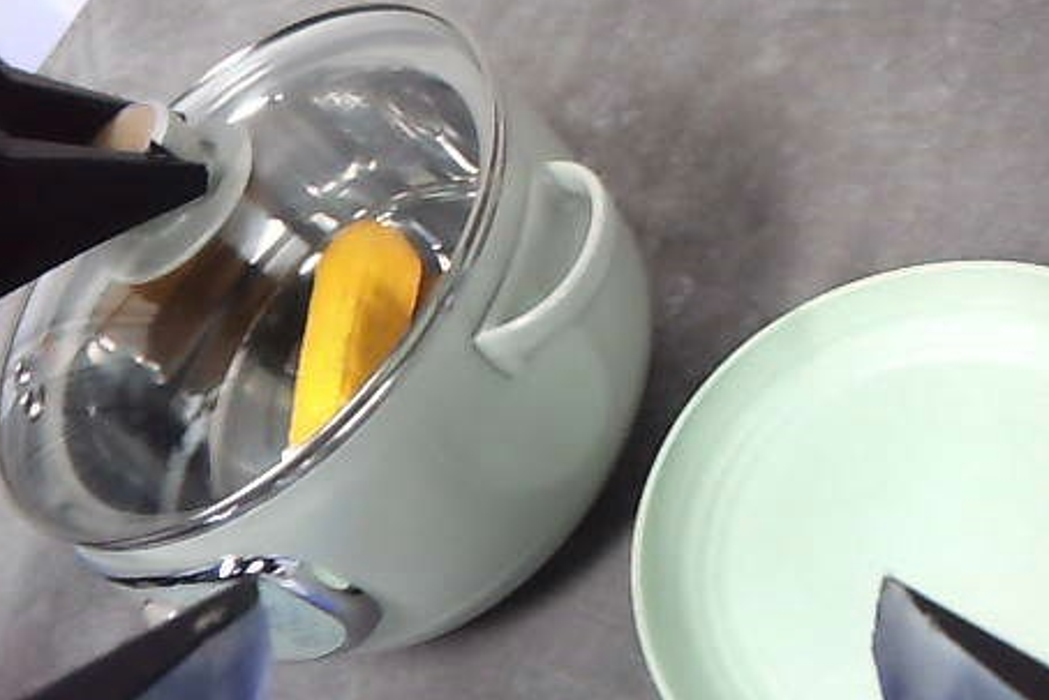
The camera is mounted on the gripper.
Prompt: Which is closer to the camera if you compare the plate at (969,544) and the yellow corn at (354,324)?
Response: plate

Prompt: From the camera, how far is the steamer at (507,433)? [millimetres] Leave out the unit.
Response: 355

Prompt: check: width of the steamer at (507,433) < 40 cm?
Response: yep

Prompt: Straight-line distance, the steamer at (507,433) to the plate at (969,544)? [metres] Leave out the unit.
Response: 0.157

